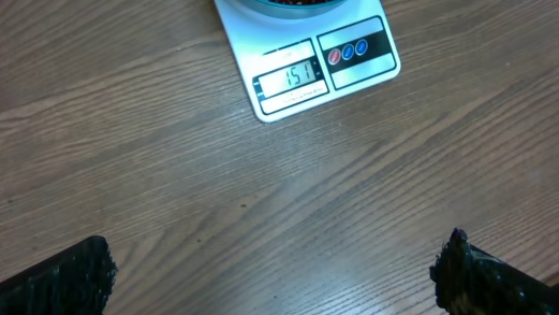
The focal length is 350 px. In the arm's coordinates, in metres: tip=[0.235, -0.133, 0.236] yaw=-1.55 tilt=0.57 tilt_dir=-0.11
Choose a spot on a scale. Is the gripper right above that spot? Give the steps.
Scale: at (310, 59)
Where the gripper would land: (259, 196)
Error right in the image ~ 0.047 m
Error up in the image ~ 0.131 m
Image right, in the arm's axes = (cos(yaw), sin(yaw)) = (cos(-1.55), sin(-1.55)) = (0.021, -1.000)
Image up, in the arm's axes = (-sin(yaw), cos(yaw)) = (1.000, 0.021)
Move = error right * image right + error up * image up = 0.047 * (0.021, -1.000) + 0.131 * (1.000, 0.021) = (0.132, -0.044) m
Target = tip + move = (0.235, -0.133) + (0.132, -0.044) = (0.367, -0.177) m
Distance to move = sqrt(0.132**2 + (-0.044)**2) = 0.139 m
Lined up (within 0.02 m)? 0.139 >= 0.02, so no
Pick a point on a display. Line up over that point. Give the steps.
Display: at (292, 77)
Where the gripper would land: (259, 196)
Error right in the image ~ 0.029 m
Error up in the image ~ 0.113 m
Image right, in the arm's axes = (cos(yaw), sin(yaw)) = (cos(-1.55), sin(-1.55)) = (0.021, -1.000)
Image up, in the arm's axes = (-sin(yaw), cos(yaw)) = (1.000, 0.021)
Move = error right * image right + error up * image up = 0.029 * (0.021, -1.000) + 0.113 * (1.000, 0.021) = (0.114, -0.027) m
Target = tip + move = (0.235, -0.133) + (0.114, -0.027) = (0.349, -0.160) m
Distance to move = sqrt(0.114**2 + (-0.027)**2) = 0.117 m
Lined up before the move (within 0.02 m)? 0.117 >= 0.02, so no
